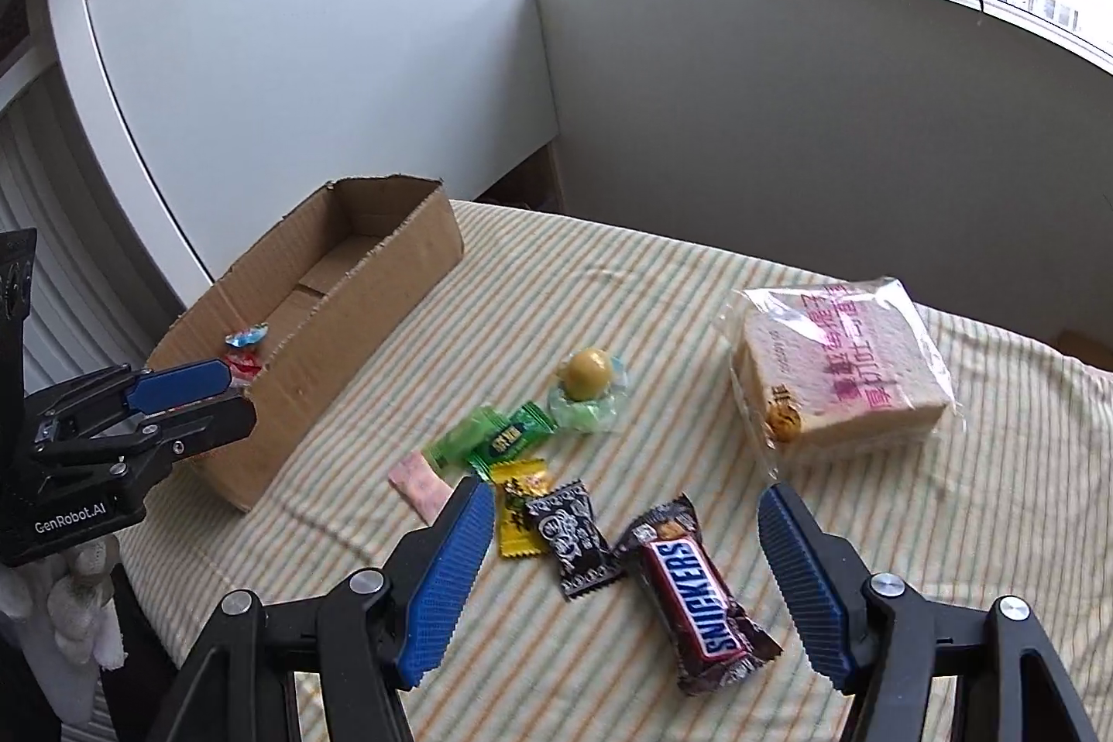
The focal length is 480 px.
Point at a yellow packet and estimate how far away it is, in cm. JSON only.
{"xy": [518, 482], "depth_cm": 21.8}
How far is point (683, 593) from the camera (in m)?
0.169
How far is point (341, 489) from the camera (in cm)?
22.7
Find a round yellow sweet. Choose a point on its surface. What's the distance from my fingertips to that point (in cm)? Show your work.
Where the fingertips would meet: pixel (626, 497), depth ≈ 12.9 cm
Round yellow sweet: pixel (587, 373), depth ≈ 24.8 cm
Ahead = object depth - fingertip depth = 24.8 - 12.9 = 11.9 cm
Right of the fingertips ≈ -1.9 cm
Down from the fingertips ≈ -3.2 cm
Distance = sqrt(ahead^2 + right^2 + down^2) = sqrt(11.9^2 + (-1.9)^2 + (-3.2)^2) = 12.5 cm
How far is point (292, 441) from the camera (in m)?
0.241
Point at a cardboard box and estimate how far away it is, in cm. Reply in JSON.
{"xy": [346, 279], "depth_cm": 24.6}
